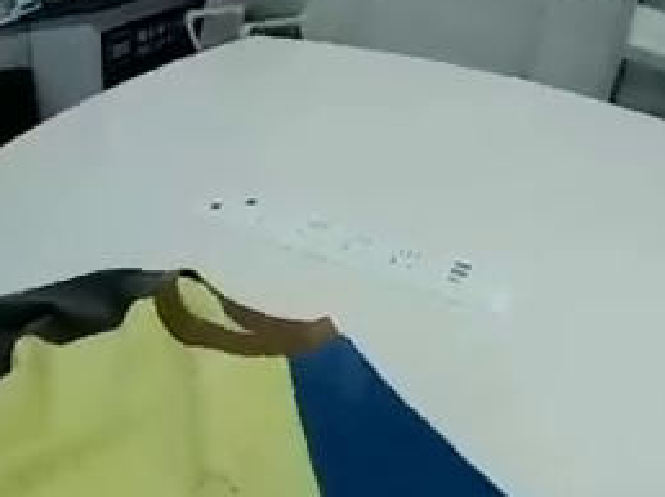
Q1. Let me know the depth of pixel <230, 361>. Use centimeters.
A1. 31.3 centimetres

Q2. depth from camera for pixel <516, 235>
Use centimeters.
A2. 44.0 centimetres

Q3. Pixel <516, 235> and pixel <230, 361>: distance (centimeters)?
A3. 26.2 centimetres

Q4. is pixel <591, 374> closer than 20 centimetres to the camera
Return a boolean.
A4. False

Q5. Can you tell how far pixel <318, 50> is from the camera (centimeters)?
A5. 99.5 centimetres

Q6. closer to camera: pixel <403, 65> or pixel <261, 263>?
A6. Pixel <261, 263>

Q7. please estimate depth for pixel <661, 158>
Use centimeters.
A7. 61.4 centimetres

